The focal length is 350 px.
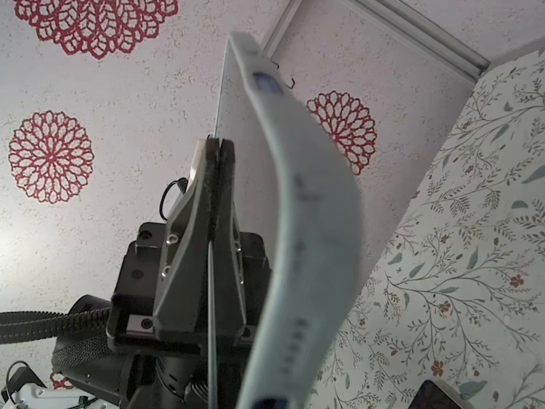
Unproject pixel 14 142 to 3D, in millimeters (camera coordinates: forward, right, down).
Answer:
(609, -504, -114)

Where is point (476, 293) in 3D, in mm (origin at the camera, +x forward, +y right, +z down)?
(473, 235, 99)

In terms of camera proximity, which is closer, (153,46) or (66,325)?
(66,325)

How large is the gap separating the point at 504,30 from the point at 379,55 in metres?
0.191

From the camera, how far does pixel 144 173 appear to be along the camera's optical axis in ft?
2.177

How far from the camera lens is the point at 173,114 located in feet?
2.199

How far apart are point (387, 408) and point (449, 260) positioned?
0.203 metres

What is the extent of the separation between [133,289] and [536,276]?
41.8cm

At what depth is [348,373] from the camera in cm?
59.8

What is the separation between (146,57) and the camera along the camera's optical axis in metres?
0.655

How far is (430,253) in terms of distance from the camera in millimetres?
581

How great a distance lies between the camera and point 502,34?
68.3 cm

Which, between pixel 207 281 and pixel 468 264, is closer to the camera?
pixel 207 281

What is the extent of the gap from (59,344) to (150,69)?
558 mm

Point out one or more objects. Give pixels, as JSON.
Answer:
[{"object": "phone case", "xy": [306, 204]}]

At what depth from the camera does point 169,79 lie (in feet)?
2.185

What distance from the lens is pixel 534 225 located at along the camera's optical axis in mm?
458

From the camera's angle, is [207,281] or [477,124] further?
[477,124]
